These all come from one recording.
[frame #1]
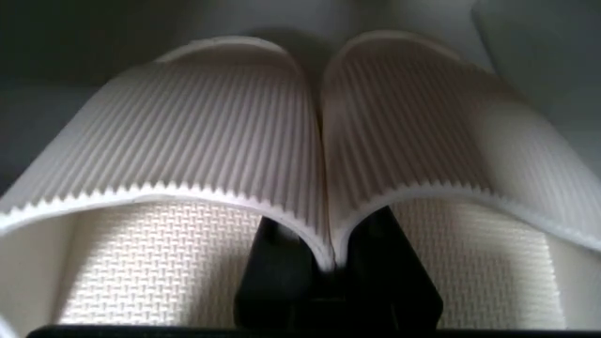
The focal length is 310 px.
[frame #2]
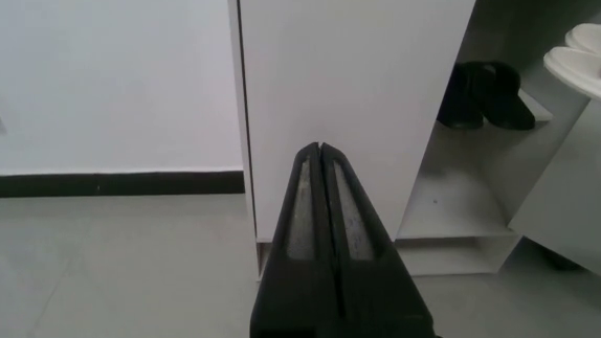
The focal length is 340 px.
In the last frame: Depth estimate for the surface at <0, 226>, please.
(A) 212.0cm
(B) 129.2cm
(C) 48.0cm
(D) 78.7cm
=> D
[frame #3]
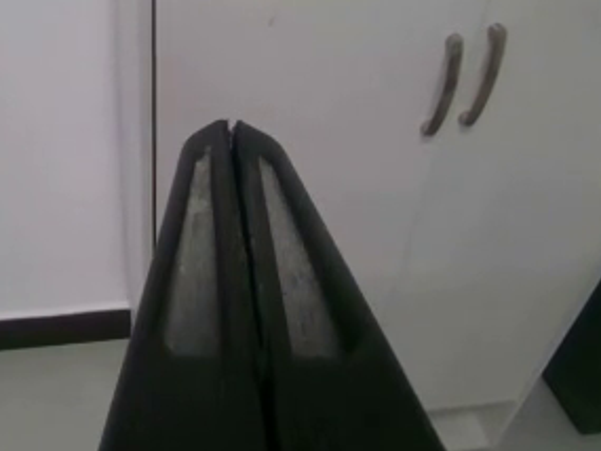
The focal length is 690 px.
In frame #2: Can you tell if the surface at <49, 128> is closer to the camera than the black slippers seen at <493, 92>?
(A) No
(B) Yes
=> A
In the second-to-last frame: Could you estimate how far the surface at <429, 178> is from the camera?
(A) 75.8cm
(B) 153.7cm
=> A
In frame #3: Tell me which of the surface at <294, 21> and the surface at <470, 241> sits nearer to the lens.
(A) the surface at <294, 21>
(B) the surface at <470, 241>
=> A
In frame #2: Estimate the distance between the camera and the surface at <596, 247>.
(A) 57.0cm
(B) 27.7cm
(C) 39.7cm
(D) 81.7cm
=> A
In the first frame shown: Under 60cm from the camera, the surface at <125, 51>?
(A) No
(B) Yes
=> B
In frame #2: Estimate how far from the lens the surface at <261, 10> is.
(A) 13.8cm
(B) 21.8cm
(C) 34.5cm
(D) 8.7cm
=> C
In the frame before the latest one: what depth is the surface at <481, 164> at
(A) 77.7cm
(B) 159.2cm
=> A
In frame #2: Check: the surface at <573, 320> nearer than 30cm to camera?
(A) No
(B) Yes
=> A
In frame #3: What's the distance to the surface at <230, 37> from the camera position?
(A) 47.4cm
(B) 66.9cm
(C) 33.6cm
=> A
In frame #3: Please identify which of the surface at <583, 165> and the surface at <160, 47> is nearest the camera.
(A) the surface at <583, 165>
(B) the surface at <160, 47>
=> B
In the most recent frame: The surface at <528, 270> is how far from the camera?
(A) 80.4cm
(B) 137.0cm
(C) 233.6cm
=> A
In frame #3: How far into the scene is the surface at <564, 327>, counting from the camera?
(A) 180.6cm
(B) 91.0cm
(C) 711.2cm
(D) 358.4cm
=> B
